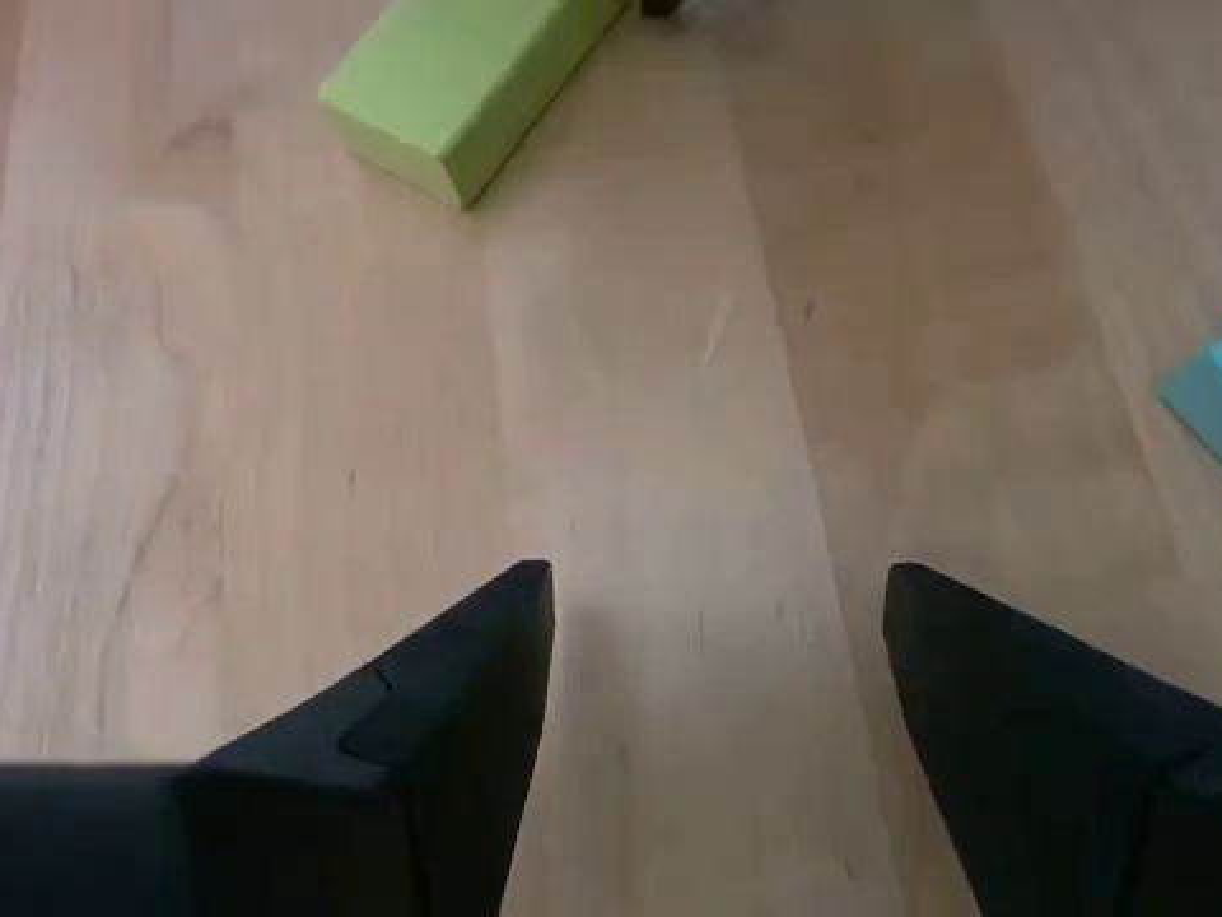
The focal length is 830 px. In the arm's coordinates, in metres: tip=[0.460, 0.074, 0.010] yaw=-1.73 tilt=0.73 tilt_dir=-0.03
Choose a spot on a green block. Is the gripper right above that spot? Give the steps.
Green block: at (454, 72)
Going straight down, the gripper lands at: (729, 623)
Error right in the picture ~ -0.042 m
Error up in the picture ~ 0.089 m
Picture right, in the arm's axes = (cos(yaw), sin(yaw)) = (cos(-1.73), sin(-1.73)) = (-0.159, -0.987)
Picture up, in the arm's axes = (-sin(yaw), cos(yaw)) = (0.987, -0.159)
Move = error right * picture right + error up * picture up = -0.042 * (-0.159, -0.987) + 0.089 * (0.987, -0.159) = (0.095, 0.027) m
New position = tip + move = (0.460, 0.074) + (0.095, 0.027) = (0.555, 0.101) m
Length of the move = sqrt(0.095**2 + 0.027**2) = 0.099 m
Lined up (within 0.02 m)? 0.099 >= 0.02, so no
